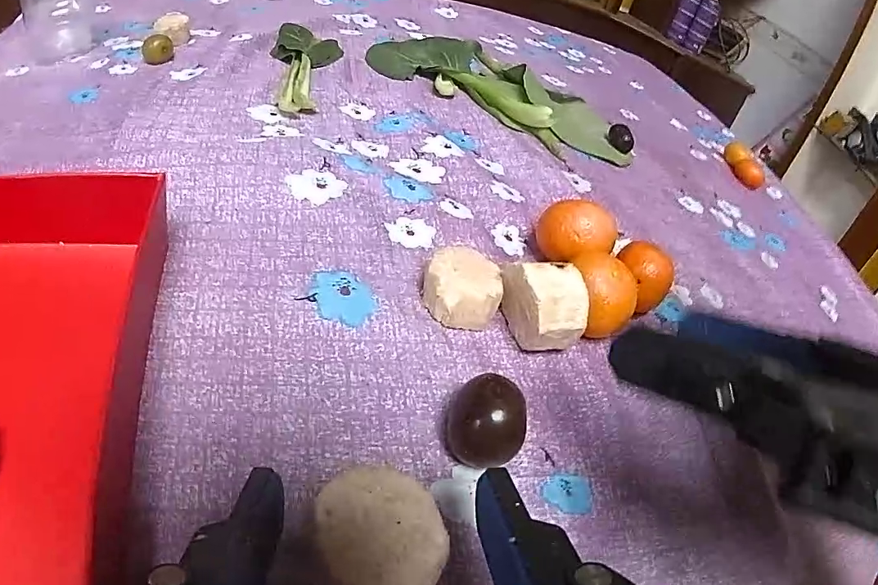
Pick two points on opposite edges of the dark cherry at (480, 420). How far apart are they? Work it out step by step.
Real size ≈ 2.4 cm
Edges: (445, 420), (526, 420)
Apparent size = 526 - 445 = 81 px
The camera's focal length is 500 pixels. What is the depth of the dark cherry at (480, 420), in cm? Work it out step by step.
Distance = focal length · real size / apparent size = 500 · 2.4 / 81 = 14.8 cm
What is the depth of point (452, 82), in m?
0.332
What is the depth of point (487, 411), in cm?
14.0
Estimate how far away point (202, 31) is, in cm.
34.9
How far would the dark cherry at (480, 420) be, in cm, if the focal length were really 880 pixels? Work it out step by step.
Distance = focal length · real size / apparent size = 880 · 2.4 / 81 = 26.1 cm
